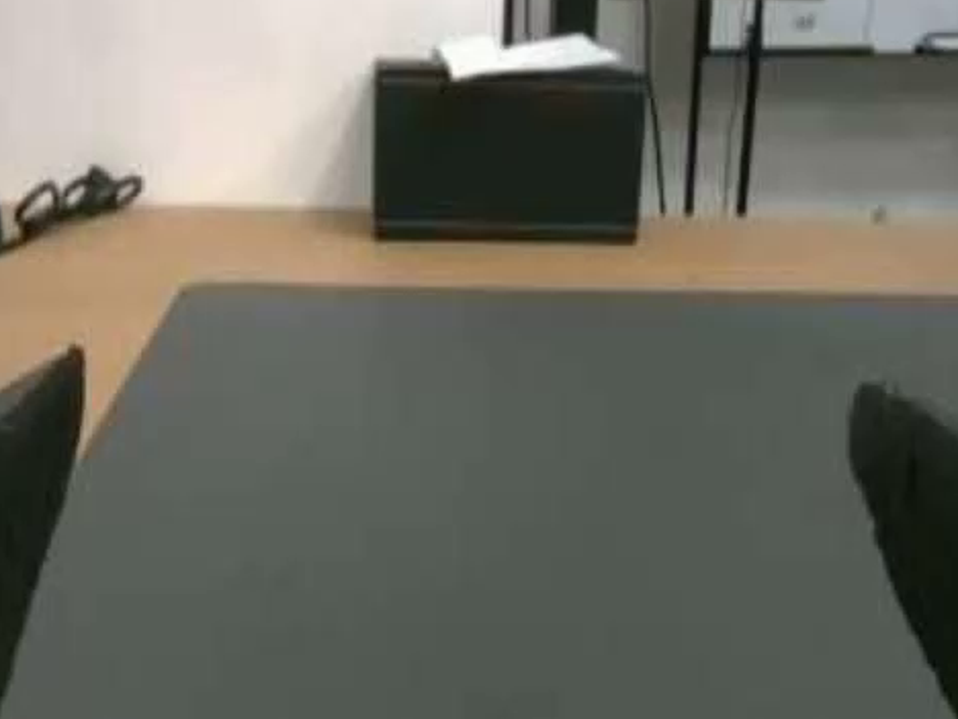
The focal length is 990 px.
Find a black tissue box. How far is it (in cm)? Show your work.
Position in the image: (492, 156)
Endpoints: (375, 150), (641, 153)
Apparent size = sqrt((641 - 375)^2 + (153 - 150)^2) = 266 px
Physical size ≈ 19.9 cm
Depth = focal length * physical size / apparent size = 990 * 19.9 / 266 = 74.1 cm
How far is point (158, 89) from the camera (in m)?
0.849
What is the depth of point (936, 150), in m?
3.093
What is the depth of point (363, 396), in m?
0.466
